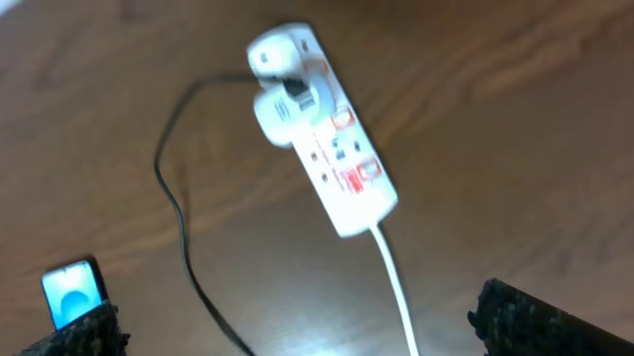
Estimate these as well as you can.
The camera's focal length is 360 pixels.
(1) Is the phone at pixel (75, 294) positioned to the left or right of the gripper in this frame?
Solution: left
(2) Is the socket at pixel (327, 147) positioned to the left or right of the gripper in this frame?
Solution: right
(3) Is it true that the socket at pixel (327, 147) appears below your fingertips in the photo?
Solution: no
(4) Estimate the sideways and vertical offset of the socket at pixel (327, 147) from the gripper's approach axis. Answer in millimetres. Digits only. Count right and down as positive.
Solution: (37, 26)
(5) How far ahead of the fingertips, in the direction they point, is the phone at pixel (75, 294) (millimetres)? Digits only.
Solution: 248
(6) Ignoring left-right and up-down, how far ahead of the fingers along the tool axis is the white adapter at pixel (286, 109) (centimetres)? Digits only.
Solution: 23.4
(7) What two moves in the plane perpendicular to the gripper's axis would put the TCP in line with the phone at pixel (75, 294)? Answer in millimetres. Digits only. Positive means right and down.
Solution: (-243, 202)
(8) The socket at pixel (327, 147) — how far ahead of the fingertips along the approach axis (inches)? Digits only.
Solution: 9.7
